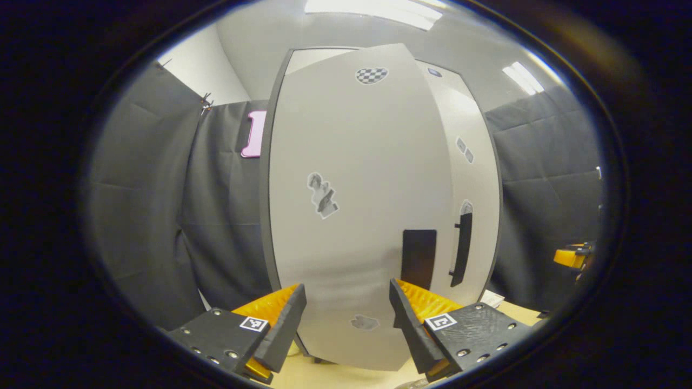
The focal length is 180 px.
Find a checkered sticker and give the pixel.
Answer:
(371, 74)

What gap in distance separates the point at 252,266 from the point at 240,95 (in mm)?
2178

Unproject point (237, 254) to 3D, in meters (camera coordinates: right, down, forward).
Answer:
(-0.516, 0.310, 0.675)

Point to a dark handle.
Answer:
(418, 259)

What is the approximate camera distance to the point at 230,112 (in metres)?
0.741

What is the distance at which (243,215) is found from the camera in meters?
0.714

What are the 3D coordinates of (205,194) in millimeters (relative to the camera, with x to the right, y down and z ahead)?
(-694, -16, 652)

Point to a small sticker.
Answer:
[365, 322]

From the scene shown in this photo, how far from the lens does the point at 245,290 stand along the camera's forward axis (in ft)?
2.140

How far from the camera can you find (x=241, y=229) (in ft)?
2.302

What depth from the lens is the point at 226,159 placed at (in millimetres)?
716

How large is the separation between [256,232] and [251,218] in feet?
0.261

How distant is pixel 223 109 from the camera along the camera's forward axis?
0.728 metres

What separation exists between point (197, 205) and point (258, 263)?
0.456 metres

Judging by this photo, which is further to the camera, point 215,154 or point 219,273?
point 215,154

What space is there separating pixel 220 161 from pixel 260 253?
1.851 feet

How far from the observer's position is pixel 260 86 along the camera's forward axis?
164.9 cm

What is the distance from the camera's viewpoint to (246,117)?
77.1 centimetres

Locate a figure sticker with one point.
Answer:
(323, 196)
